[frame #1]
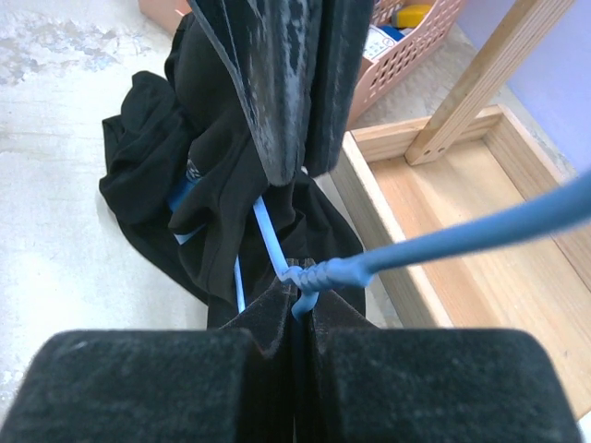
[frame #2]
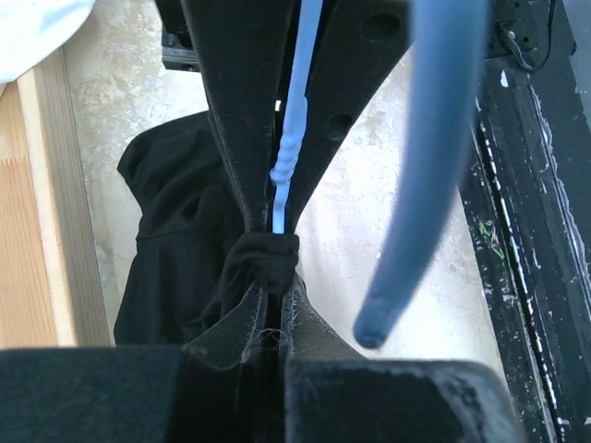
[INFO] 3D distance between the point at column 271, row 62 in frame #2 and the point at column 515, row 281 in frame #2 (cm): 38.2
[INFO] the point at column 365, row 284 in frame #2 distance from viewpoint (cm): 34.9
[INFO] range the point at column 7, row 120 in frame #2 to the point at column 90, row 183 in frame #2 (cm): 9.7
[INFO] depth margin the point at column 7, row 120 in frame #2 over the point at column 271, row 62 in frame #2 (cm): 25.7
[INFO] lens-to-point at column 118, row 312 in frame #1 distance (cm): 30.7
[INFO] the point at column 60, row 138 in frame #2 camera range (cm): 31.3
